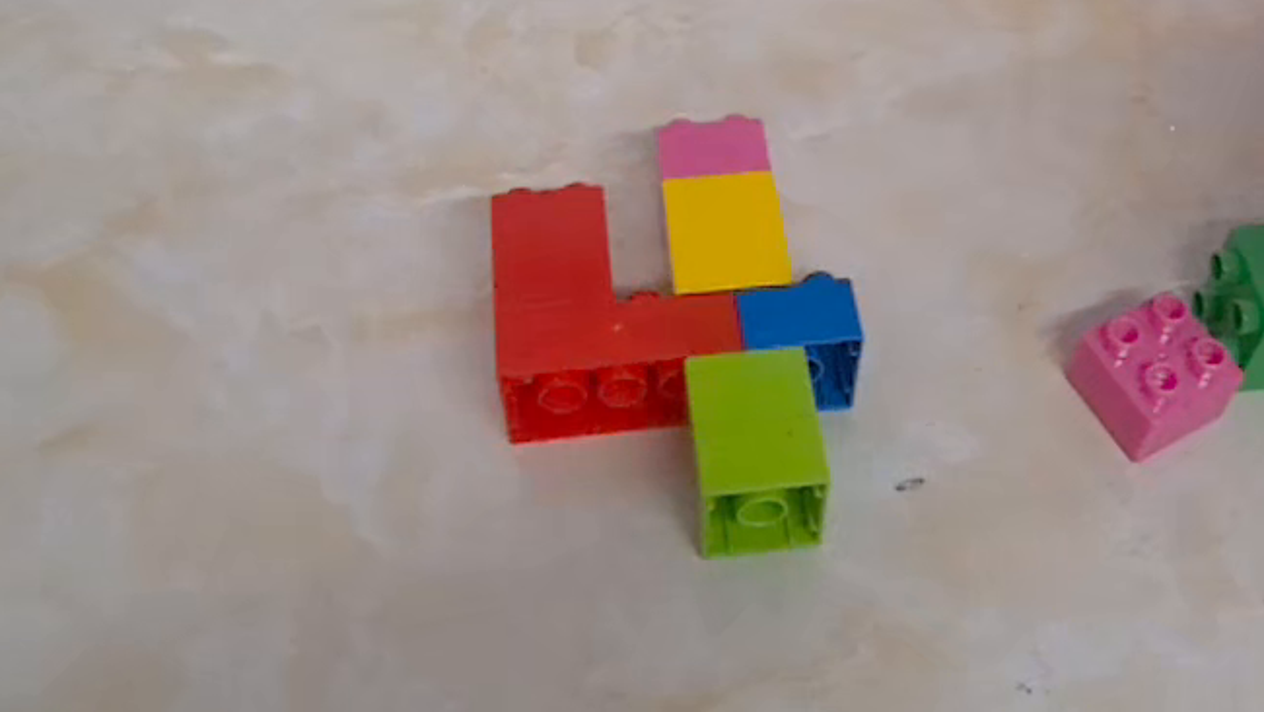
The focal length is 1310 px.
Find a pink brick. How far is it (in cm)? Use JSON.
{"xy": [1154, 376], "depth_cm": 34.6}
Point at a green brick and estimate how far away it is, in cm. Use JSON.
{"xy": [765, 481], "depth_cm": 31.5}
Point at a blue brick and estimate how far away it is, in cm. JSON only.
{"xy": [790, 318], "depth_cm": 34.1}
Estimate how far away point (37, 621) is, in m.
0.326
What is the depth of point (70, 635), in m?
0.324
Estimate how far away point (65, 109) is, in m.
0.418
